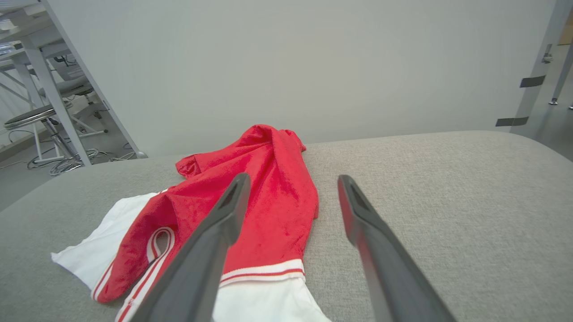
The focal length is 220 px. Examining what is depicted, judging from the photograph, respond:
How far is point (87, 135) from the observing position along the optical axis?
81.46 inches

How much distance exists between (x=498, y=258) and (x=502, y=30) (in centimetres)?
47.5

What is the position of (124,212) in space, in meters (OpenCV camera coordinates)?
(-0.237, 0.076, 0.316)

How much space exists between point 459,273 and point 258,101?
1.830 feet

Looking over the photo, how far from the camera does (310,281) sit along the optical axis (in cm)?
19.9

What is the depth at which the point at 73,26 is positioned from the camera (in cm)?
60.4

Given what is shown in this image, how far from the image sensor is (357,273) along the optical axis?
7.74 inches

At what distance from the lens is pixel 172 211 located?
0.796ft

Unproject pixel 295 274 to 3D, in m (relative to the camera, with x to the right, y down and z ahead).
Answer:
(0.008, 0.101, 0.193)

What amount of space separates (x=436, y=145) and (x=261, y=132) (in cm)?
29.0

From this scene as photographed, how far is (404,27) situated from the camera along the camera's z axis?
1.459 ft

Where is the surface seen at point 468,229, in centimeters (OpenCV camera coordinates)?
(18.4, 6.9, 21.5)

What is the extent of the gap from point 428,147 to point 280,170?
24.8 centimetres

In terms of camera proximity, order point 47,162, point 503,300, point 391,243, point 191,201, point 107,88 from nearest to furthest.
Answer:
point 391,243 → point 503,300 → point 191,201 → point 107,88 → point 47,162

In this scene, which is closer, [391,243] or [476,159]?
[391,243]

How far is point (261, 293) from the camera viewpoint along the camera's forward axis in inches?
7.12

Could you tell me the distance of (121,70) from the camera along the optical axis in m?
0.660

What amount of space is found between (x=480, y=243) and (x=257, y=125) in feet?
1.073

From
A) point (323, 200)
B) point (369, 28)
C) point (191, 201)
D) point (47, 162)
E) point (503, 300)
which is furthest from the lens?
point (47, 162)

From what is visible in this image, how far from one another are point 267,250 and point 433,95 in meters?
0.526

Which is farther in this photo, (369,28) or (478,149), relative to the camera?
(369,28)

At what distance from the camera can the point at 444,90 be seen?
49.5 cm

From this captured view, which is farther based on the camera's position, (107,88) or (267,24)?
(107,88)
